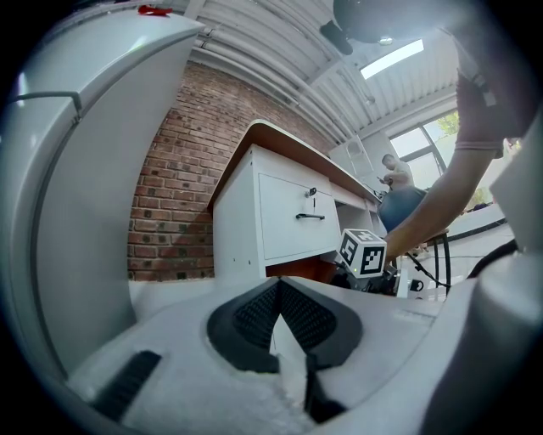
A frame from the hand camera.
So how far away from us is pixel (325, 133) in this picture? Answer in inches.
87.1 in
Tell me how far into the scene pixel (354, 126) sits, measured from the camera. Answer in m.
2.313 m
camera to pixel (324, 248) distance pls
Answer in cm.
33.4 cm
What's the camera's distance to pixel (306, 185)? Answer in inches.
14.0 in
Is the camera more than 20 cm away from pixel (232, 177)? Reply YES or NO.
YES
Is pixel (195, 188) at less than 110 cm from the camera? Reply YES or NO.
YES
